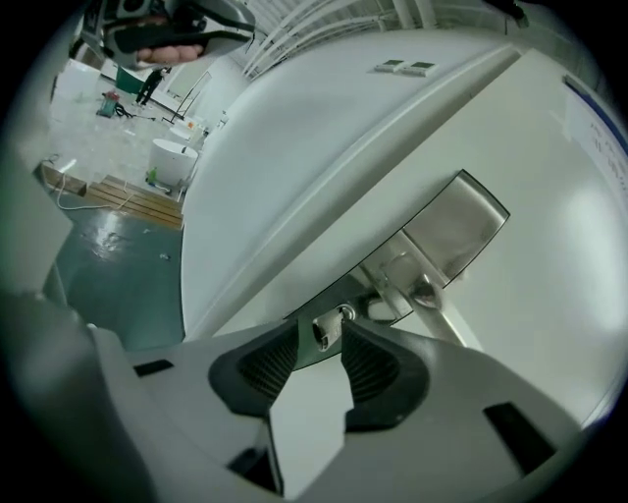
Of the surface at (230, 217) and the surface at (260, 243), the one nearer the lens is the surface at (260, 243).
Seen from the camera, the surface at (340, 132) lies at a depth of 26.1 centimeters.
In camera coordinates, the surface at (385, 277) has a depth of 13.2 centimeters.
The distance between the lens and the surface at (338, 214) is 19.8 centimeters.
